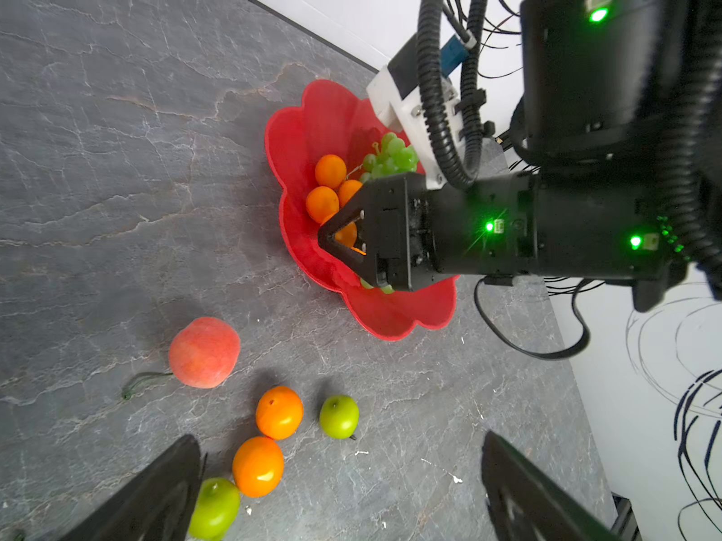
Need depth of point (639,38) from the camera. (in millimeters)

Roughly 111 mm from the viewpoint.

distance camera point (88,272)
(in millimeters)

It's roughly 180 mm from the lens.

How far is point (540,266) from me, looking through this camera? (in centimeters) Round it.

Close to 17 cm.

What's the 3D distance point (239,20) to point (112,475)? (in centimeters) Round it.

~39 cm

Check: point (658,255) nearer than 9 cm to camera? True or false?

false

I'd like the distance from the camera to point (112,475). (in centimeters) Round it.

Looks like 16 cm.

